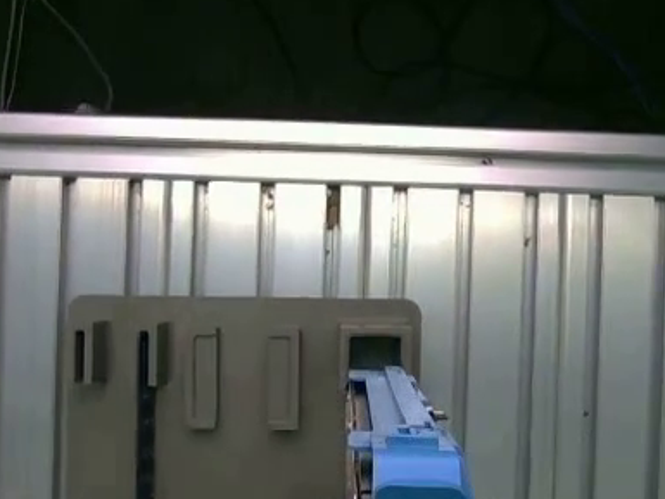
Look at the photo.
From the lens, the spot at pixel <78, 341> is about 0.388 metres away.
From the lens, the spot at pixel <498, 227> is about 0.413 metres away.
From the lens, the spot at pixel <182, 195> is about 0.418 metres away.
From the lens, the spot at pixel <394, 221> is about 0.418 metres away.
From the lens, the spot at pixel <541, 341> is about 0.409 metres away.
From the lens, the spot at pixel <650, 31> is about 1.248 metres away.
